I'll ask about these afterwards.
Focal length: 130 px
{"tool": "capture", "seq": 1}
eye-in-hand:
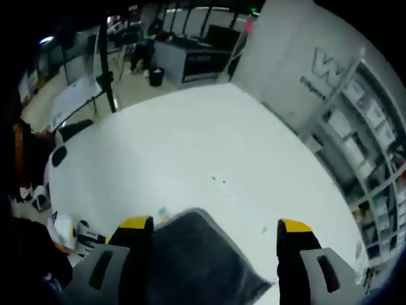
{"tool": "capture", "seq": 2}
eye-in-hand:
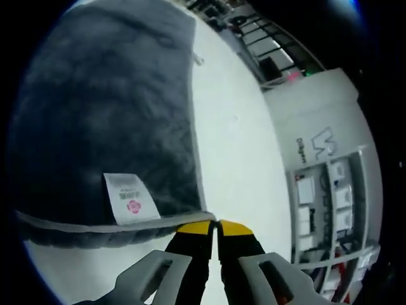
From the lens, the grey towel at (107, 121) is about 0.090 metres away.
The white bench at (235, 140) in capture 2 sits 0.280 metres from the camera.
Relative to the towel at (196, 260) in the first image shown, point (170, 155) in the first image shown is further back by 0.156 metres.
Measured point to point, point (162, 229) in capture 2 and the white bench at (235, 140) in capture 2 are 0.232 metres apart.
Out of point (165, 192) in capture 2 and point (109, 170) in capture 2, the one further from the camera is point (165, 192) in capture 2.
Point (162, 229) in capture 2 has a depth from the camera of 0.086 metres.
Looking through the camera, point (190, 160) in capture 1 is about 0.427 metres away.
